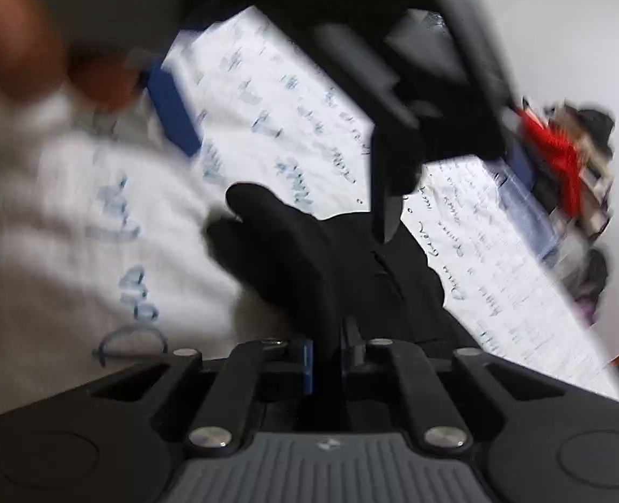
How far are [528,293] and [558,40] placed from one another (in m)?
2.85

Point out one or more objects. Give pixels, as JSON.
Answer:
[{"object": "black pants", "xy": [318, 260]}]

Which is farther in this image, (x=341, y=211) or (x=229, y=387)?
(x=341, y=211)

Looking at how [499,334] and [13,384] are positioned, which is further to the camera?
[499,334]

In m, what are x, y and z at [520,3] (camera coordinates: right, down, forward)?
(1.665, -1.967, 2.400)

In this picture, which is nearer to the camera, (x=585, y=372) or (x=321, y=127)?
(x=321, y=127)

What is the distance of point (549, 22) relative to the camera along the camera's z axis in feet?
7.45

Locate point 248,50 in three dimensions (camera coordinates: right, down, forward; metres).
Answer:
(-0.059, -0.185, 0.333)

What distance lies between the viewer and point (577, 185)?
1.89m

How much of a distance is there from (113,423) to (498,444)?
0.06m

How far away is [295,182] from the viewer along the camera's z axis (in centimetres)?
24.6

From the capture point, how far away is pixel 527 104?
2.23m

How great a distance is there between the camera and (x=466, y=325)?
0.902 feet

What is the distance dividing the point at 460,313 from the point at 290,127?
190 mm

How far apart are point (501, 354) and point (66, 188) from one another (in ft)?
1.02

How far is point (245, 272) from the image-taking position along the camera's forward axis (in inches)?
6.60

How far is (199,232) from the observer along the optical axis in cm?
16.4

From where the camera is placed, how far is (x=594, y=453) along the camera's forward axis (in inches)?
1.73
